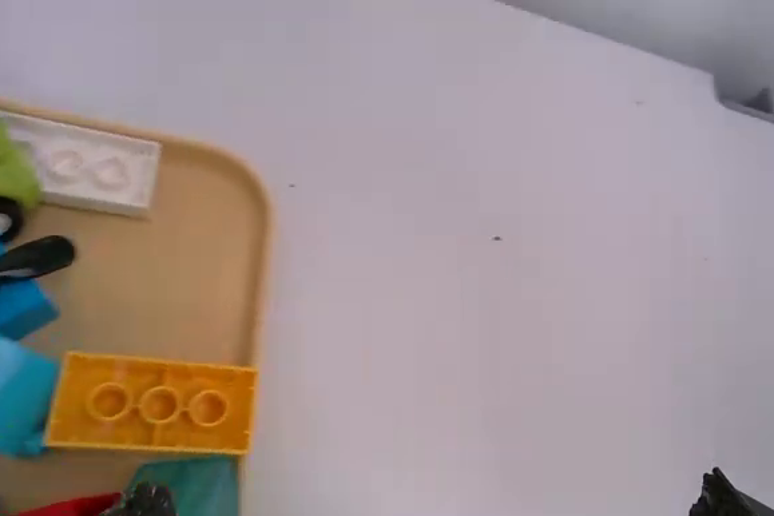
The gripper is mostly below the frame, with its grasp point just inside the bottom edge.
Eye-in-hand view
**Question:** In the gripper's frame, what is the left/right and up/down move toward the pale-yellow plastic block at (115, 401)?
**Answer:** The gripper should go 10.8 centimetres left and 3.0 centimetres down.

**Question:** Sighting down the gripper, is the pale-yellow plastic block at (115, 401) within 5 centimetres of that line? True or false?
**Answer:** False

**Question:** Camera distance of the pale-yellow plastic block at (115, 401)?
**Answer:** It's about 18.0 centimetres away.

